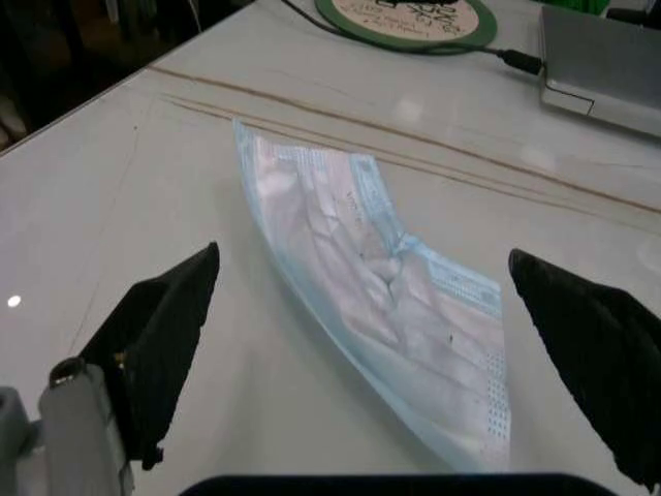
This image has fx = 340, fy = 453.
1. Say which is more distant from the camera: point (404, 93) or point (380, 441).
point (404, 93)
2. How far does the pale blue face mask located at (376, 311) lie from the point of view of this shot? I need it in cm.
14.4 centimetres
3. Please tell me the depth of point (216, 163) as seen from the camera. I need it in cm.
21.7 centimetres
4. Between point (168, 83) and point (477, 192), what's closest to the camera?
point (477, 192)
